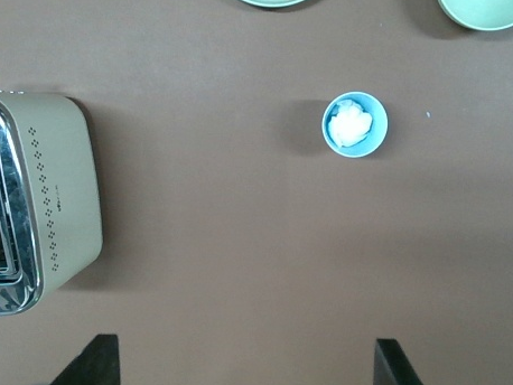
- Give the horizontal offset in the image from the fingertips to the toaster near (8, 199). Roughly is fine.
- 27 cm left
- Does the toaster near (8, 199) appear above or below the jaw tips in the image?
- above
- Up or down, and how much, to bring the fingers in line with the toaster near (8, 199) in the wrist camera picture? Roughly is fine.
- 4 cm up
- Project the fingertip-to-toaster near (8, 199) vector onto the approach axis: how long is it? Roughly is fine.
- 30 cm
